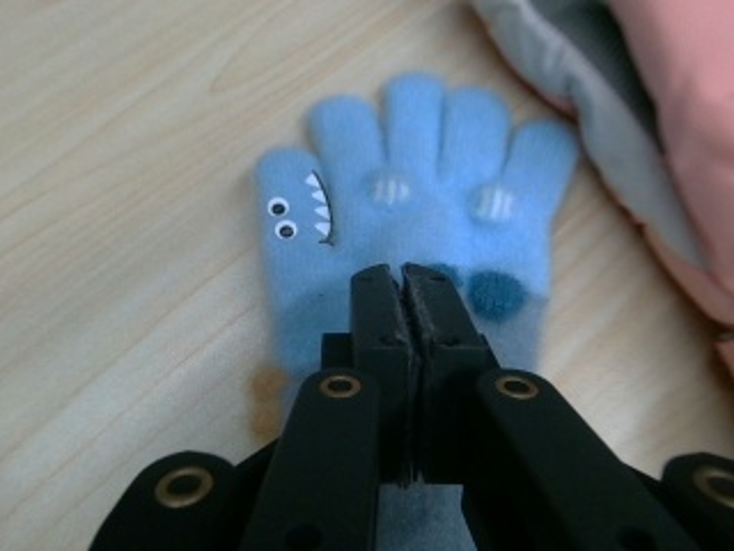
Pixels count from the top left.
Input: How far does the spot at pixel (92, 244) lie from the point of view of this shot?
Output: Approx. 136 mm.
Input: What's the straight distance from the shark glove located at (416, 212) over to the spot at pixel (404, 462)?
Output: Approx. 64 mm.
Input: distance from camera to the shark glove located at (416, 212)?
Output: Approx. 126 mm.
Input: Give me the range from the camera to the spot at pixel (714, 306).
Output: Approx. 119 mm.
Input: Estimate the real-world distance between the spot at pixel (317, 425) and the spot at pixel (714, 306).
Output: Approx. 104 mm.
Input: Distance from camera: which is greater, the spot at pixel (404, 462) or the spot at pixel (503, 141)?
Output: The spot at pixel (503, 141).
